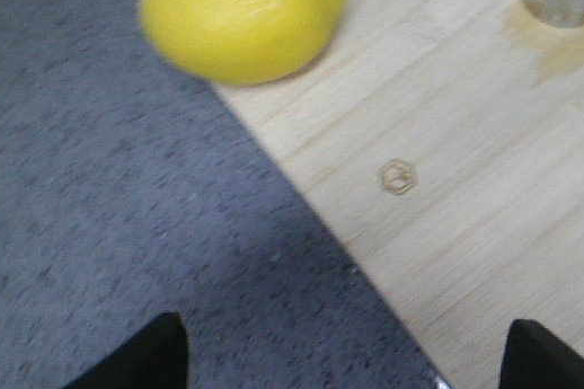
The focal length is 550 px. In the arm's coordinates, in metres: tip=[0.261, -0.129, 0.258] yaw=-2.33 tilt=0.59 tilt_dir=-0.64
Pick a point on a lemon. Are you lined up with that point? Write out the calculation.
Lemon: pixel (237, 16)
Going straight down, the gripper lands at: (362, 340)
Offset right in the image: about -0.049 m
Offset up in the image: about 0.120 m
Image right, in the arm's axes = (cos(yaw), sin(yaw)) = (cos(-2.33), sin(-2.33)) = (-0.688, -0.725)
Image up, in the arm's axes = (-sin(yaw), cos(yaw)) = (0.725, -0.688)
Move = offset right * image right + offset up * image up = -0.049 * (-0.688, -0.725) + 0.120 * (0.725, -0.688) = (0.121, -0.047) m
Goal = tip + move = (0.261, -0.129) + (0.121, -0.047) = (0.382, -0.176) m
Distance to move = sqrt(0.121^2 + (-0.047)^2) = 0.130 m
Lined up (within 0.02 m)? 0.130 >= 0.02, so no
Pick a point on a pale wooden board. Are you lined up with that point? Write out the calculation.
Pale wooden board: pixel (555, 209)
Going straight down, the gripper lands at: (362, 340)
Offset right in the image: about 0.085 m
Offset up in the image: about 0.060 m
Image right, in the arm's axes = (cos(yaw), sin(yaw)) = (cos(-2.33), sin(-2.33)) = (-0.688, -0.725)
Image up, in the arm's axes = (-sin(yaw), cos(yaw)) = (0.725, -0.688)
Move = offset right * image right + offset up * image up = 0.085 * (-0.688, -0.725) + 0.060 * (0.725, -0.688) = (-0.015, -0.103) m
Goal = tip + move = (0.261, -0.129) + (-0.015, -0.103) = (0.246, -0.232) m
Distance to move = sqrt((-0.015)^2 + (-0.103)^2) = 0.104 m
Lined up (within 0.02 m)? 0.104 >= 0.02, so no
